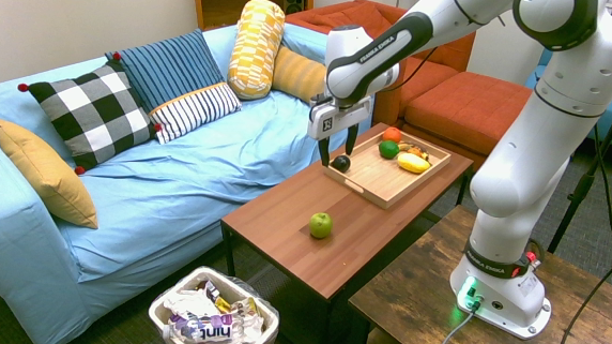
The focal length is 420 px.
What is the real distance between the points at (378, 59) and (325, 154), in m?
0.343
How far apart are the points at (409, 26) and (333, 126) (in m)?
0.349
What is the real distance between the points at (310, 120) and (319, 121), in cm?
2.4
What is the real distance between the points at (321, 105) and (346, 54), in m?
0.132
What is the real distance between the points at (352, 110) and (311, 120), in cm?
12.6
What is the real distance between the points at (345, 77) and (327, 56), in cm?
14.3
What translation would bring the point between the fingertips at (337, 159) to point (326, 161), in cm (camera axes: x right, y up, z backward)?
-3.1, -0.7, 4.1
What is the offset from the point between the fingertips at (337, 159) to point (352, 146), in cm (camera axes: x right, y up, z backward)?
4.1, 3.5, -0.3
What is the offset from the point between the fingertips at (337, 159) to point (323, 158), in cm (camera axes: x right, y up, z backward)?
-3.9, 0.2, 3.8
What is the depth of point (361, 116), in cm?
110.6
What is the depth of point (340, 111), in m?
1.046
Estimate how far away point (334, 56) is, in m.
0.956
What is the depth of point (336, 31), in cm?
93.6
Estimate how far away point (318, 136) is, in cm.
102.1
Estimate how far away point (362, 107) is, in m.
1.095
